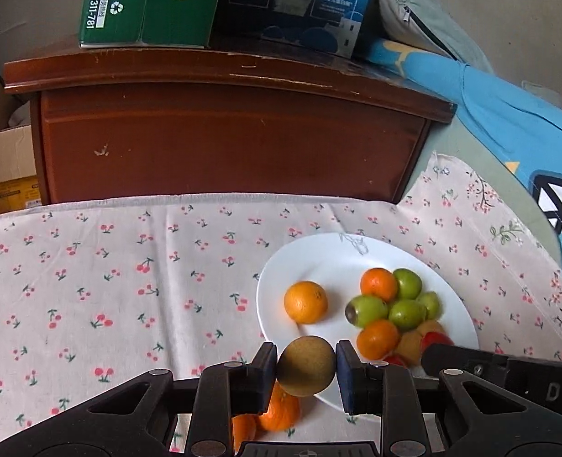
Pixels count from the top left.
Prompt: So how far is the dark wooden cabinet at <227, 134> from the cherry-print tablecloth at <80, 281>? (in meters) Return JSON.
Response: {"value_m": 0.192}

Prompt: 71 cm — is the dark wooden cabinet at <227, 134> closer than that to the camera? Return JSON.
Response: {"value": true}

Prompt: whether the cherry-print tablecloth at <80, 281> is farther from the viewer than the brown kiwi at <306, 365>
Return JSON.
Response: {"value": true}

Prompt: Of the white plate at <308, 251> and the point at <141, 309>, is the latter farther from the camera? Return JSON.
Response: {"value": false}

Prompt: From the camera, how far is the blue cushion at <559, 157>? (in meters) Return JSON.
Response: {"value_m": 0.253}

